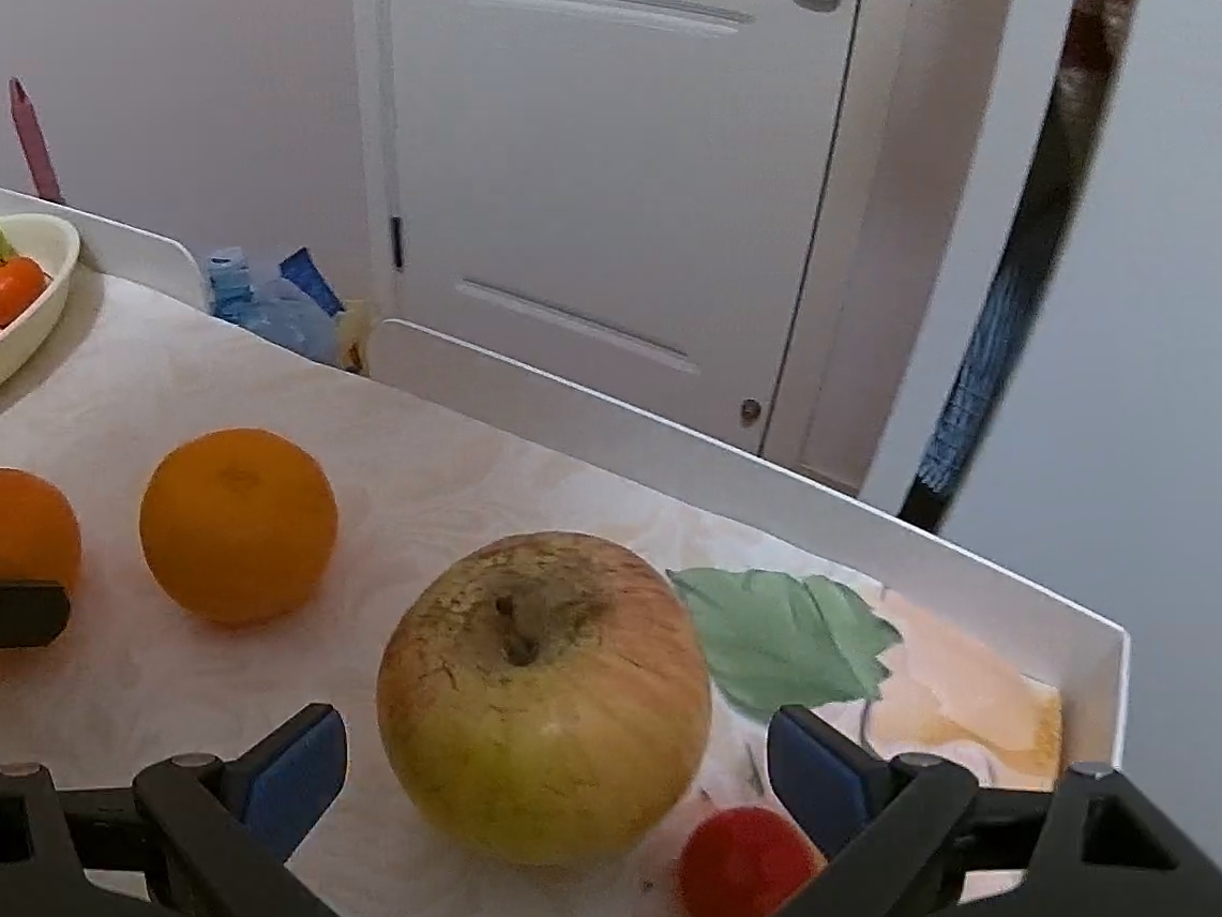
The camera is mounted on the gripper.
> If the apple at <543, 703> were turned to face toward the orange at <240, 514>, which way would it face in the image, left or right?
left
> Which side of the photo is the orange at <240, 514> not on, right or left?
right
